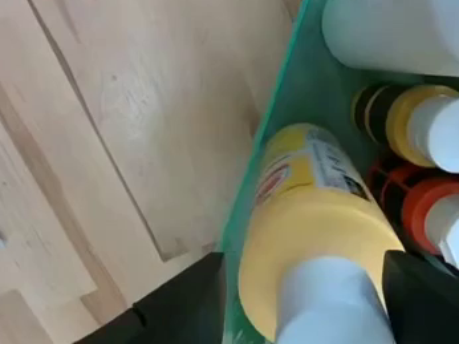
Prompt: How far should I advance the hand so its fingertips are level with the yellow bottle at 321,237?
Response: 0.4 in

